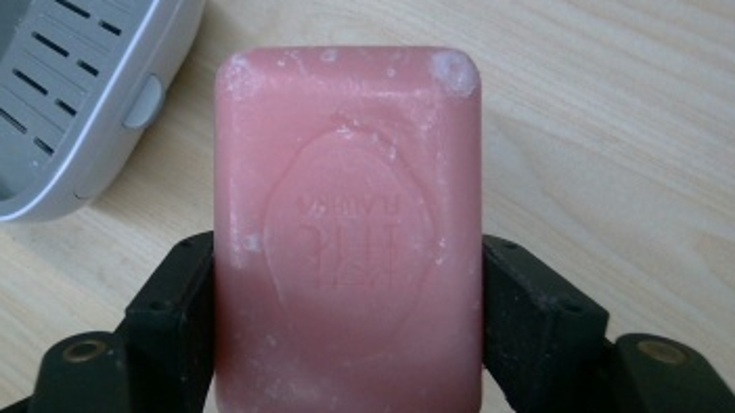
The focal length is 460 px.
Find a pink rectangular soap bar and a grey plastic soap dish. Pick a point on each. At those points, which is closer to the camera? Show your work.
Pink rectangular soap bar: at (350, 122), depth ≈ 8.0 cm
Grey plastic soap dish: at (65, 59), depth ≈ 17.1 cm
Comparison: 8.0 < 17.1
Closer to the camera: pink rectangular soap bar
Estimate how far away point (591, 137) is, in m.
0.170
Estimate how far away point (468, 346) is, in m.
0.084
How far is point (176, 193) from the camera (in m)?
0.196
